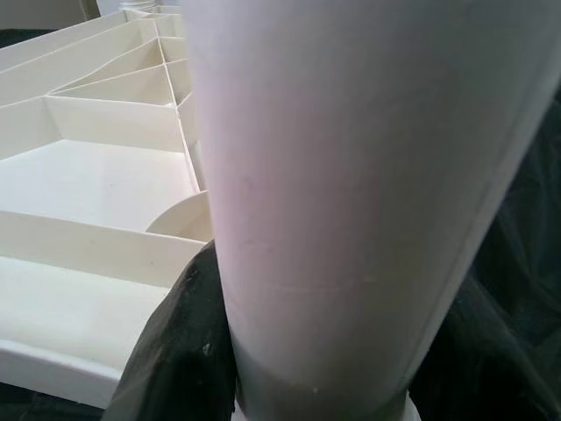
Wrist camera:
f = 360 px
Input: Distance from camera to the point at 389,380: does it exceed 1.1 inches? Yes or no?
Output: yes
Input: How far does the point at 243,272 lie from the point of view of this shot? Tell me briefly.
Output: 2.1 inches.
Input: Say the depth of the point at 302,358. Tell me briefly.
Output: About 2.1 inches.
